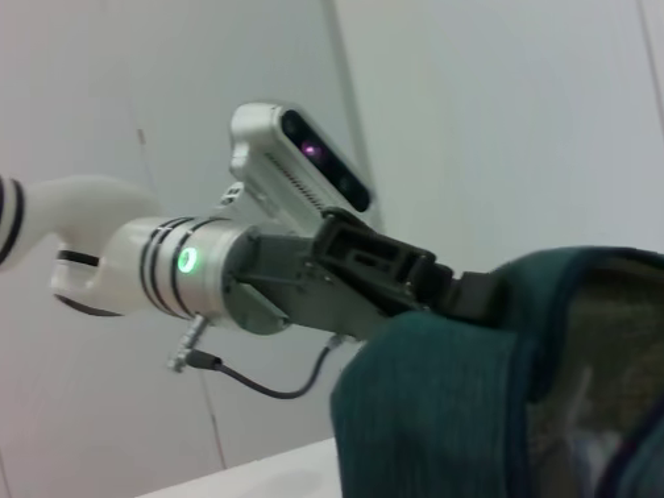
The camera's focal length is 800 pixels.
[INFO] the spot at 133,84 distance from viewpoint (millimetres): 1252
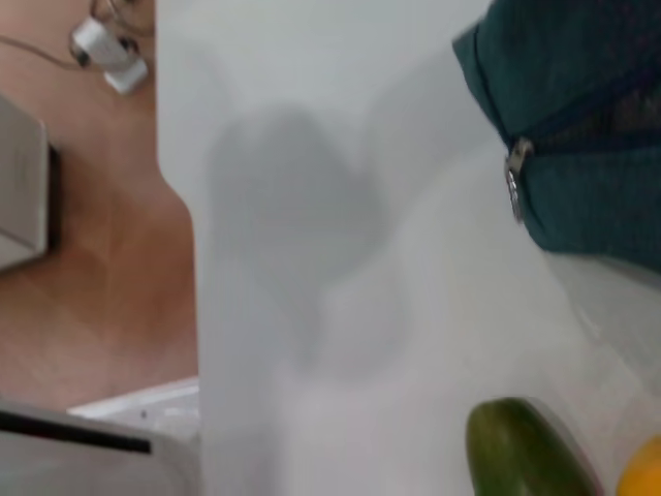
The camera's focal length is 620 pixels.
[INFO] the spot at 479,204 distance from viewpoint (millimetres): 343
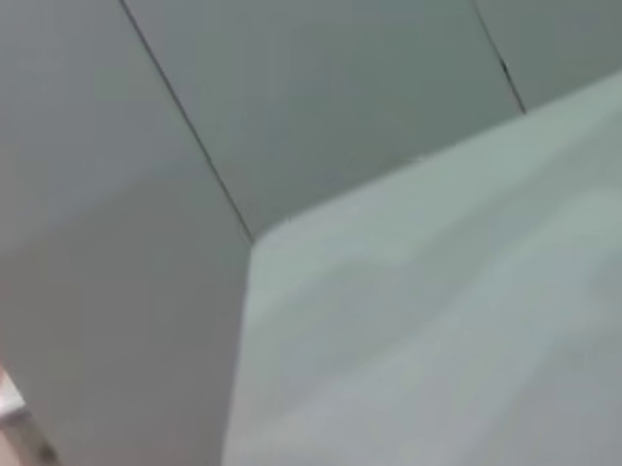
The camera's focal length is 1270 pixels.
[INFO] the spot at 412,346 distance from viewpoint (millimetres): 515
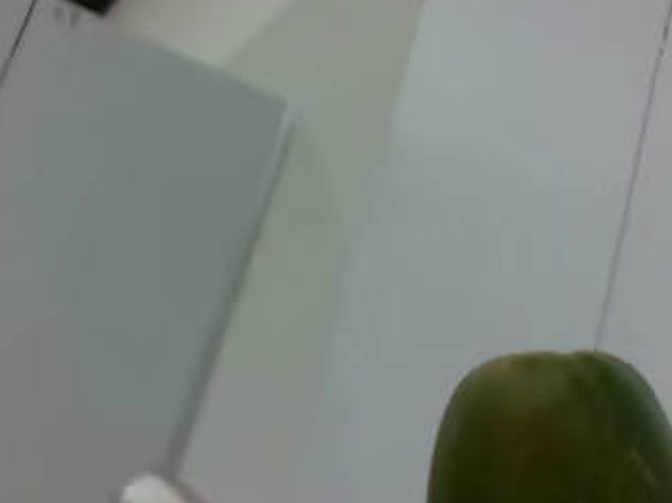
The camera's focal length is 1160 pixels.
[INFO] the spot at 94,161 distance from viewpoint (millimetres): 1189
